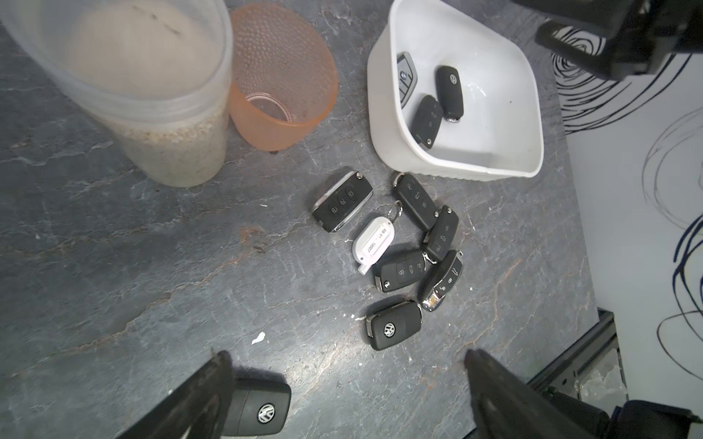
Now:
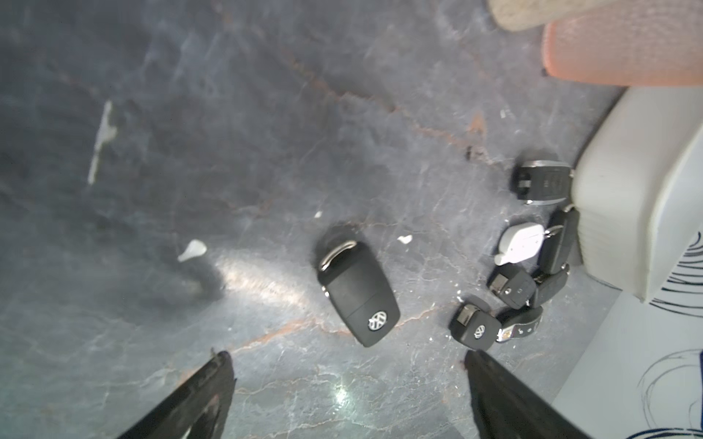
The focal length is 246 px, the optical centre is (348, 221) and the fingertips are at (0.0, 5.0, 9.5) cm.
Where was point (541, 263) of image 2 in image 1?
[419, 227]
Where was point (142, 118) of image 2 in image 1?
out of view
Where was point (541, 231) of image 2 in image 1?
[383, 219]
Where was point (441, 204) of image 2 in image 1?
[268, 293]
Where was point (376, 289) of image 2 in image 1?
[245, 395]
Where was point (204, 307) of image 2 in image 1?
out of view
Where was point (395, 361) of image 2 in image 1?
[340, 405]
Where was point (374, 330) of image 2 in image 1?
[269, 421]
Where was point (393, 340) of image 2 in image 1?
[320, 396]
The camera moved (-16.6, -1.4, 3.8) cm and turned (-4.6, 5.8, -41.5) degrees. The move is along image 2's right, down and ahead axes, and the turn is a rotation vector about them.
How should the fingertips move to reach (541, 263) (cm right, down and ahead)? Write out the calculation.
Same point in image 1: (419, 227)
Lens distortion: small
With the camera's turn undone = (419, 227) rotated by (4.6, -5.8, 41.5) degrees = (380, 245)
Parallax in x = 380 - 541 = -161 px
Pixels from centre = 380 - 348 = 32 px
Depth = (focal length * move right - pixels from centre * move ahead) / parallax = (246 * (-16.6) - 32 * 3.8) / (-161) = (-4083.6 - 121.6) / (-161) = -4205.2 / (-161) = 26.1 cm
Right of the camera: about 20.5 cm
Down from the camera: about 4.2 cm
Offset = (right, down, depth) - fingertips = (20.5, 4.2, 26.1) - (0.0, 5.0, 9.5) = (20.5, -0.8, 16.6) cm
Between the fingers? no
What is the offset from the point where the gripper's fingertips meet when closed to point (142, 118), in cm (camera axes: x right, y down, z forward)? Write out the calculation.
Same point in image 1: out of view, so can't triangulate
Depth by eye: about 8.2 cm
Right of the camera: about -6.9 cm
Down from the camera: about -3.2 cm
Offset = (right, down, depth) - fingertips = (-6.9, -3.2, 8.2) - (0.0, 5.0, 9.5) = (-6.9, -8.2, -1.3) cm
Between the fingers? no
